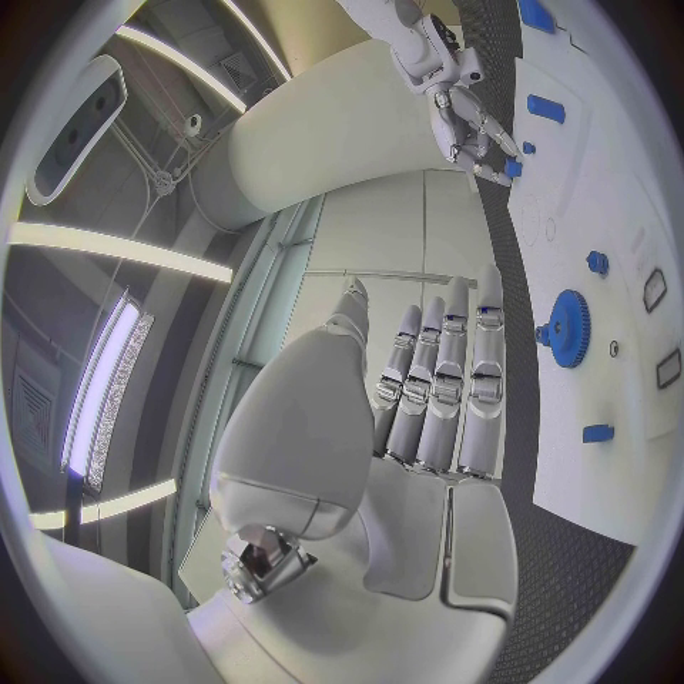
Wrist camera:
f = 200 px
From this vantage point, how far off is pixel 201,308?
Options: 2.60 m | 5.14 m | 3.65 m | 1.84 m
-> 1.84 m
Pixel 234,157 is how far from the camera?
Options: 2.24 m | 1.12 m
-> 1.12 m
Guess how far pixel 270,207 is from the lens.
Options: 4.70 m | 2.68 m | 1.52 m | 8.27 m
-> 1.52 m
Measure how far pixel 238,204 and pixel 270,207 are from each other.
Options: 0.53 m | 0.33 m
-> 0.33 m
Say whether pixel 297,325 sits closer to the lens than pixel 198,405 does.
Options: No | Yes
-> Yes
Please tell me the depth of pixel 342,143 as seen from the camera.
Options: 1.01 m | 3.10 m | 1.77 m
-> 1.01 m
